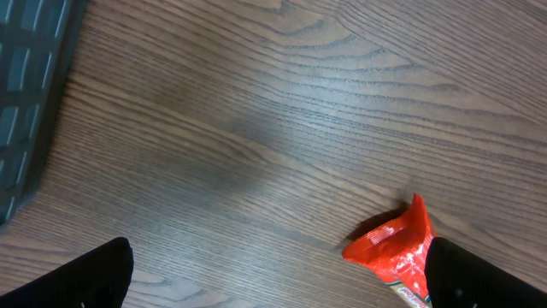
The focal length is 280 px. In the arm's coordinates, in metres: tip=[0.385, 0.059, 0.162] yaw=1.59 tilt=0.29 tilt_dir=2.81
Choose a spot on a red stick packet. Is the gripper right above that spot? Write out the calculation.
Red stick packet: pixel (390, 249)
Where the gripper would land: (255, 157)
Error right in the image: about 0.129 m
Error up in the image: about -0.088 m
Image right, in the arm's axes = (cos(yaw), sin(yaw)) = (cos(1.59), sin(1.59)) = (-0.019, 1.000)
Image up, in the arm's axes = (-sin(yaw), cos(yaw)) = (-1.000, -0.019)
Move = error right * image right + error up * image up = 0.129 * (-0.019, 1.000) + (-0.088) * (-1.000, -0.019) = (0.086, 0.131) m
New position = tip + move = (0.385, 0.059) + (0.086, 0.131) = (0.471, 0.190) m
Distance to move = sqrt(0.086^2 + 0.131^2) = 0.157 m
Lined up (within 0.02 m)? 0.157 >= 0.02, so no
